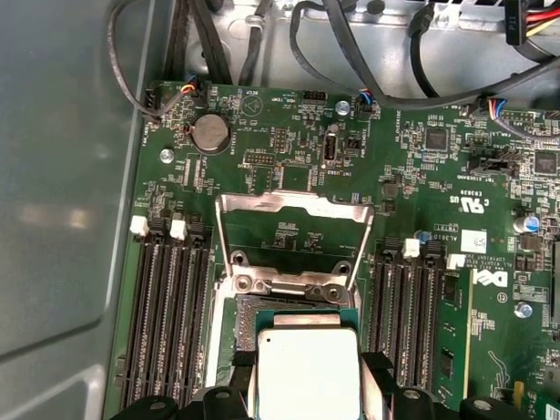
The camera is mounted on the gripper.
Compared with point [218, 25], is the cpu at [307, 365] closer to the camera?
yes

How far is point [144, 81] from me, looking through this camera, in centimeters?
20.0 centimeters

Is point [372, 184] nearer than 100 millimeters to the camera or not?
no

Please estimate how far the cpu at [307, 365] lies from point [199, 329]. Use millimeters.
74 millimeters

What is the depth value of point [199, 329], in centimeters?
18.8 centimeters

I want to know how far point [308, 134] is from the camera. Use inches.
7.8 inches

